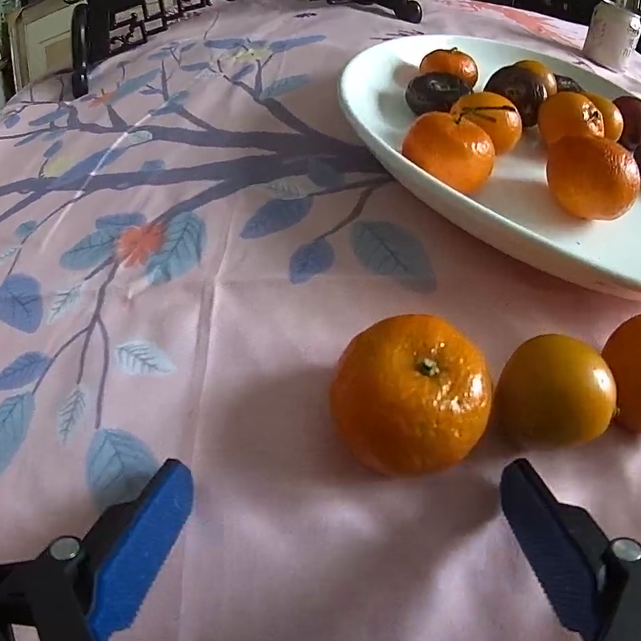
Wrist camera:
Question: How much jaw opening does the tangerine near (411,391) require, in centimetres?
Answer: Maybe 4.3 cm.

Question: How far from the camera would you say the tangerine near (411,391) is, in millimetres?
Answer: 100 mm.

